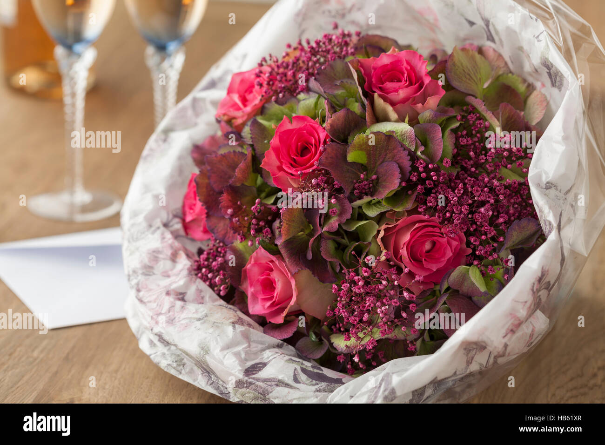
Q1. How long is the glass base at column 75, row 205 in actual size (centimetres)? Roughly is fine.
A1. It comes to about 7 centimetres.

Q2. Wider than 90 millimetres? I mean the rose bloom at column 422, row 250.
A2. No

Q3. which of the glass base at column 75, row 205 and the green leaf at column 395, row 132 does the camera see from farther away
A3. Probably the glass base.

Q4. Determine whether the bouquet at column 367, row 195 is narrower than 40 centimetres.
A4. Yes

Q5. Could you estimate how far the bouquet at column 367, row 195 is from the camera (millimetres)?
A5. Approximately 501 millimetres.

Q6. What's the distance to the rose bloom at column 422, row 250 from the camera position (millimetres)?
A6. The rose bloom at column 422, row 250 sits about 489 millimetres away.

